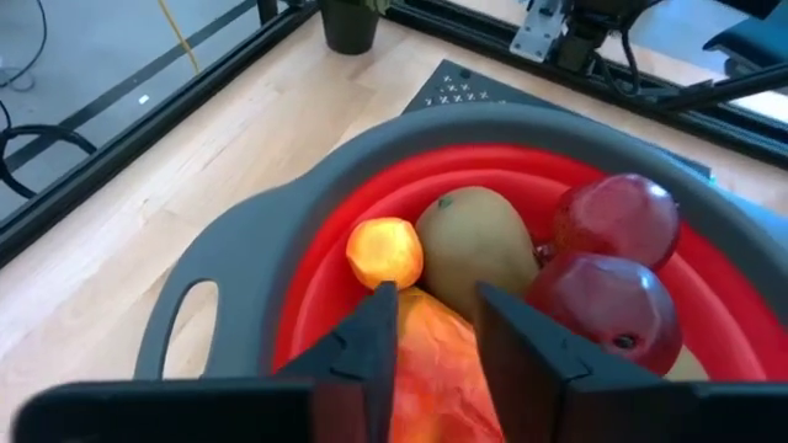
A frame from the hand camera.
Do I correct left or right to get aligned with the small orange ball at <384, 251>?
That's left.

